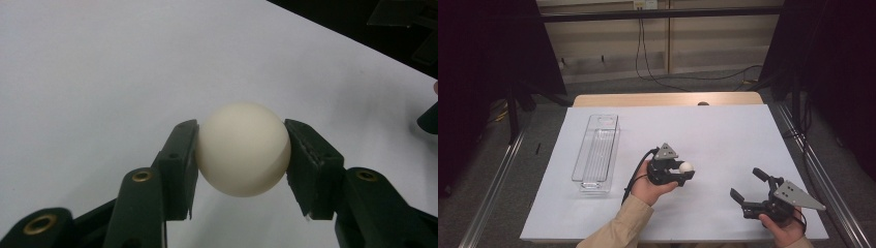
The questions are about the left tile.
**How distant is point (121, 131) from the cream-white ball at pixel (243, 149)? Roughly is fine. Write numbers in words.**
Fourteen centimetres.

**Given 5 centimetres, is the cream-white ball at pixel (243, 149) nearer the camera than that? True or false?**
False.

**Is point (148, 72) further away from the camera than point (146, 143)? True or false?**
True.

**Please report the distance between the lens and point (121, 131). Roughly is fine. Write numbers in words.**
Eighteen centimetres.

